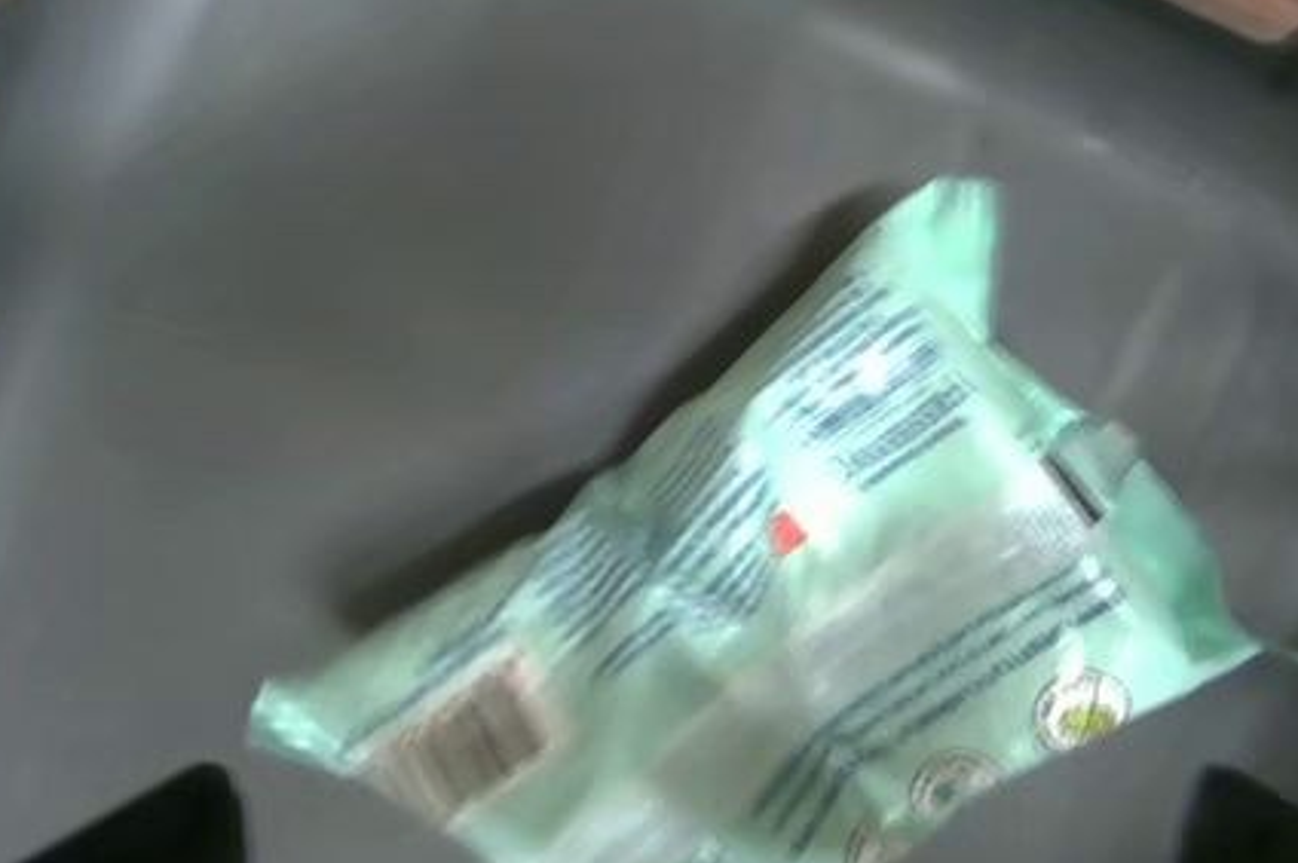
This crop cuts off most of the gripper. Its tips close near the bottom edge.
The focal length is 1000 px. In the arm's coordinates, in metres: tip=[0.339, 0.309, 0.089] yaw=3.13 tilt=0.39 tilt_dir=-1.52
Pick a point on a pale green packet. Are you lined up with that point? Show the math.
Pale green packet: at (870, 592)
Spot straight below the gripper: (694, 712)
Error right in the picture ≈ 0.023 m
Error up in the picture ≈ 0.016 m
Picture right, in the arm's axes = (cos(yaw), sin(yaw)) = (cos(3.13), sin(3.13)) = (-1.000, 0.012)
Picture up, in the arm's axes = (-sin(yaw), cos(yaw)) = (-0.012, -1.000)
Move = error right × picture right + error up × picture up = 0.023 × (-1.000, 0.012) + 0.016 × (-0.012, -1.000) = (-0.023, -0.016) m
Target = tip + move = (0.339, 0.309) + (-0.023, -0.016) = (0.316, 0.293) m
Length of the move = √((-0.023)² + (-0.016)²) = 0.028 m
Lined up (within 0.02 m)? 0.028 ≥ 0.02, so no
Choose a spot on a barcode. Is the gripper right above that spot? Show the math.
Barcode: at (469, 745)
Spot straight below the gripper: (694, 712)
Error right in the picture ≈ -0.030 m
Error up in the picture ≈ -0.006 m
Picture right, in the arm's axes = (cos(yaw), sin(yaw)) = (cos(3.13), sin(3.13)) = (-1.000, 0.012)
Picture up, in the arm's axes = (-sin(yaw), cos(yaw)) = (-0.012, -1.000)
Move = error right × picture right + error up × picture up = -0.030 × (-1.000, 0.012) + (-0.006) × (-0.012, -1.000) = (0.030, 0.006) m
Target = tip + move = (0.339, 0.309) + (0.030, 0.006) = (0.369, 0.315) m
Length of the move = √(0.030² + 0.006²) = 0.031 m
Lined up (within 0.02 m)? 0.031 ≥ 0.02, so no
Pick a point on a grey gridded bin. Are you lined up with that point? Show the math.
Grey gridded bin: at (396, 163)
Spot straight below the gripper: (694, 712)
Error right in the picture ≈ -0.049 m
Error up in the picture ≈ 0.078 m
Picture right, in the arm's axes = (cos(yaw), sin(yaw)) = (cos(3.13), sin(3.13)) = (-1.000, 0.012)
Picture up, in the arm's axes = (-sin(yaw), cos(yaw)) = (-0.012, -1.000)
Move = error right × picture right + error up × picture up = -0.049 × (-1.000, 0.012) + 0.078 × (-0.012, -1.000) = (0.048, -0.079) m
Target = tip + move = (0.339, 0.309) + (0.048, -0.079) = (0.387, 0.230) m
Length of the move = √(0.048² + (-0.079)²) = 0.092 m
Lined up (within 0.02 m)? 0.092 ≥ 0.02, so no
